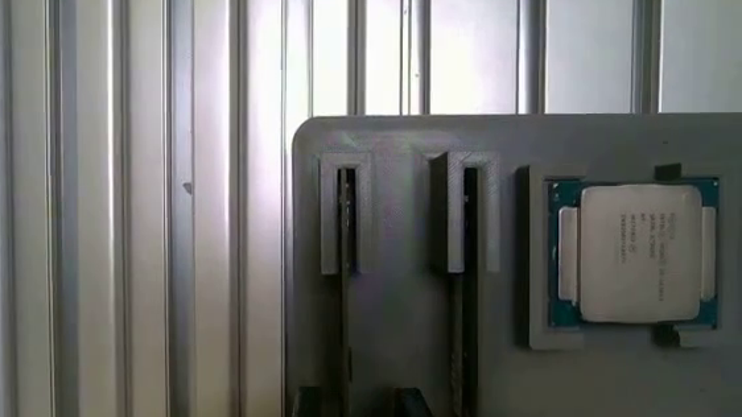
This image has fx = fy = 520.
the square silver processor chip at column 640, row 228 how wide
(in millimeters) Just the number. 38
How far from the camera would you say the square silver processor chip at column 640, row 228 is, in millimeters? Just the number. 157
